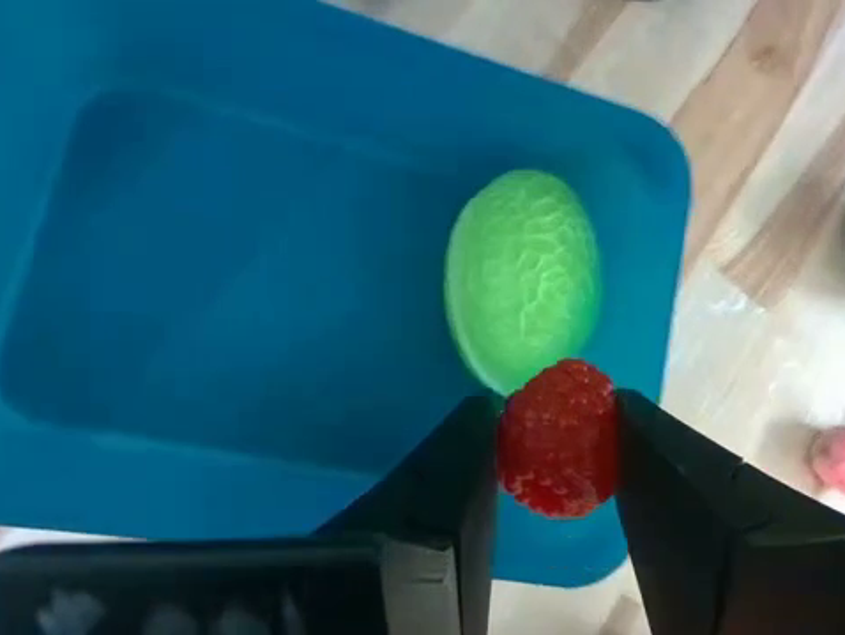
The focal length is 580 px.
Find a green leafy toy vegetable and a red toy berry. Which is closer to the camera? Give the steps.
Green leafy toy vegetable: at (524, 264), depth ≈ 16.4 cm
Red toy berry: at (559, 416), depth ≈ 9.6 cm
Comparison: 9.6 < 16.4
Closer to the camera: red toy berry
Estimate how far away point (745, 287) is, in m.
0.24
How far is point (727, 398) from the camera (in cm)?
23.5
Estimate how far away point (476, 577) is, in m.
0.07
